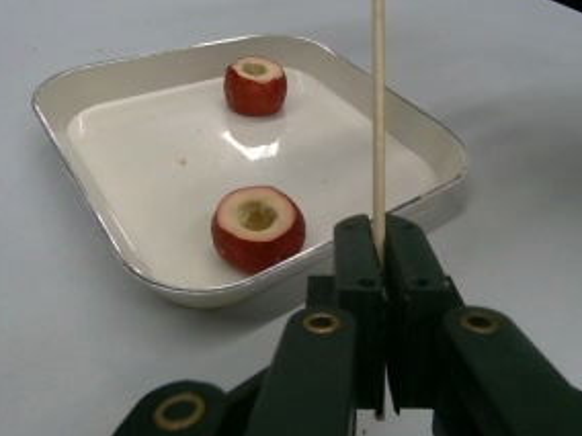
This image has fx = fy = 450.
Input: What's farther from the viewpoint: point (x=496, y=17) or point (x=558, y=396)?
a: point (x=496, y=17) b: point (x=558, y=396)
Output: a
Input: Could you estimate how far point (x=306, y=158) is from the camera?
a: 206 millimeters b: 328 millimeters c: 835 millimeters d: 523 millimeters
Output: a
Input: How far away does point (x=111, y=146) sit from the point where this was shot?
a: 383 millimeters b: 57 millimeters c: 107 millimeters d: 202 millimeters
Output: d
Input: Can you estimate how far point (x=496, y=17) is from point (x=197, y=27)?
a: 1464 millimeters b: 822 millimeters c: 259 millimeters d: 461 millimeters
Output: c
